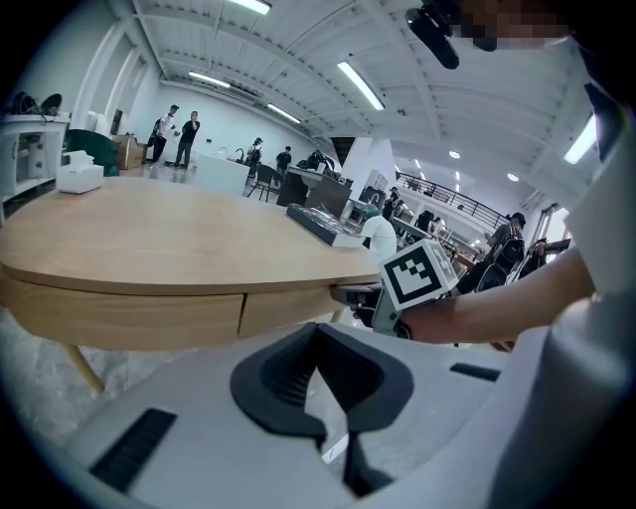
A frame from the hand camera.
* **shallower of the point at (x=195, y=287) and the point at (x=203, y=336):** The point at (x=195, y=287).
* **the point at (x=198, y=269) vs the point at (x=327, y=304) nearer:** The point at (x=198, y=269).
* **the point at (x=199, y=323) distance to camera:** 14.5cm.
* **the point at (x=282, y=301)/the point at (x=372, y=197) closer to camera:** The point at (x=282, y=301).
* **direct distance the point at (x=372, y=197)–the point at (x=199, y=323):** 391.9cm.
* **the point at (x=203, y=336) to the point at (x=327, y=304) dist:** 22.0cm.
